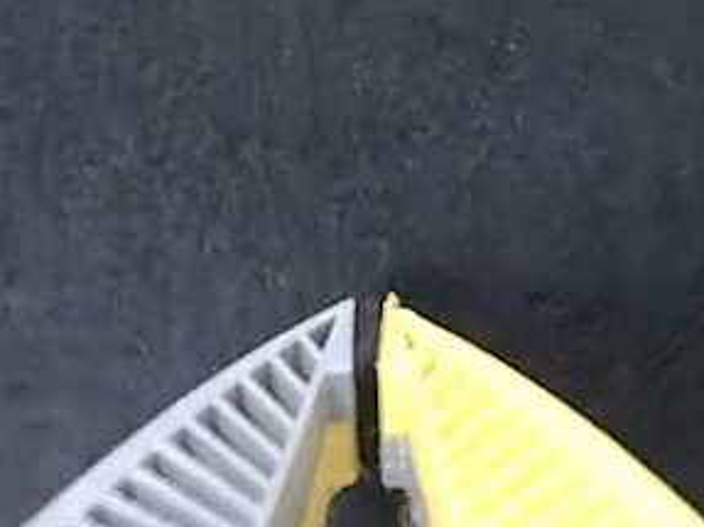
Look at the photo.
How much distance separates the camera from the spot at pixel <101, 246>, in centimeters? The depth is 13.5 cm.
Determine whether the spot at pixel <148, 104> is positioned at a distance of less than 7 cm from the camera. no
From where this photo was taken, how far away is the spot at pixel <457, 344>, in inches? Roughly 4.6 in from the viewpoint.
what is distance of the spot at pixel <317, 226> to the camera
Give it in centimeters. 13.2 cm, roughly.
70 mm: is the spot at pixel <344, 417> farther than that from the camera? yes
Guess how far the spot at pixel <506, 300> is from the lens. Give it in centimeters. 13.0 cm or so.
